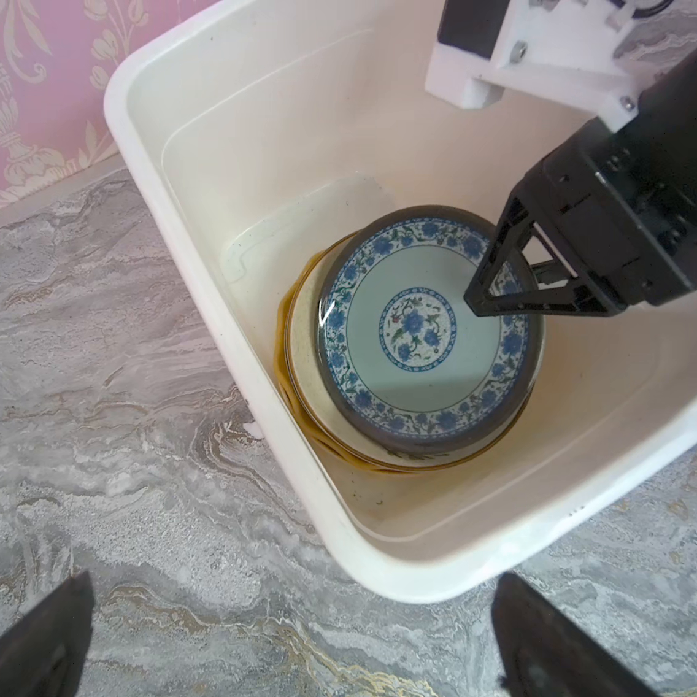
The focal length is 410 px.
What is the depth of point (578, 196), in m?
0.162
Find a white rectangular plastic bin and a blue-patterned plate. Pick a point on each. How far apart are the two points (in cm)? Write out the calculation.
White rectangular plastic bin: pixel (281, 131), depth ≈ 34.9 cm
Blue-patterned plate: pixel (429, 372), depth ≈ 28.9 cm
Gap in the image plane ≈ 21.5 cm
Depth gap = 34.9 - 28.9 = 6.0 cm
Straight-line distance = √(gap in the image plane² + depth gap²) = √(21.5² + 6.0²) = 22.3 cm
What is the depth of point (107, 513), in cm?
35.7
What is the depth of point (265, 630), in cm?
32.1
